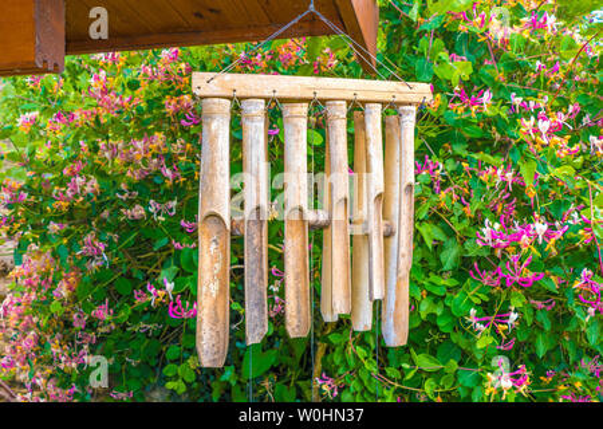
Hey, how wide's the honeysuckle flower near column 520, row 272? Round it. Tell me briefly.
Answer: Something like 0.05 meters.
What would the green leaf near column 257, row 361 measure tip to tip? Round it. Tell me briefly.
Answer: Approximately 0.07 meters.
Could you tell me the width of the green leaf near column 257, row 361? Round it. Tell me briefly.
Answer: Best guess: 0.05 meters.
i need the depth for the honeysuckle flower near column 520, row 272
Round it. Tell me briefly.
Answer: Somewhere near 0.89 meters.
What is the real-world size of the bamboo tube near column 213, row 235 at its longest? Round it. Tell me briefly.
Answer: My estimate is 0.28 meters.
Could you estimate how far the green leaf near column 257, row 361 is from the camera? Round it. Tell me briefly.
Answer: Around 1.05 meters.
